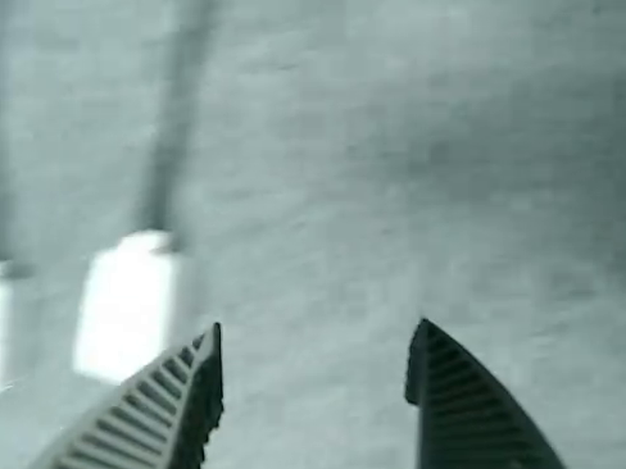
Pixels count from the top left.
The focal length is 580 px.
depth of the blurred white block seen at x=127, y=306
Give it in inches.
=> 10 in
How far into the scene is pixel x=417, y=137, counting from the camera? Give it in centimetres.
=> 20 cm
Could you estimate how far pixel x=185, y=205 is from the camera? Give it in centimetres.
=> 23 cm
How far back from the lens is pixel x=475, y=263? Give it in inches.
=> 8 in
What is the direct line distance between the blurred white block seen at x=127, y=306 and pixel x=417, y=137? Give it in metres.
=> 0.14 m
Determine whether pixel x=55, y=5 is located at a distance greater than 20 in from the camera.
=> no
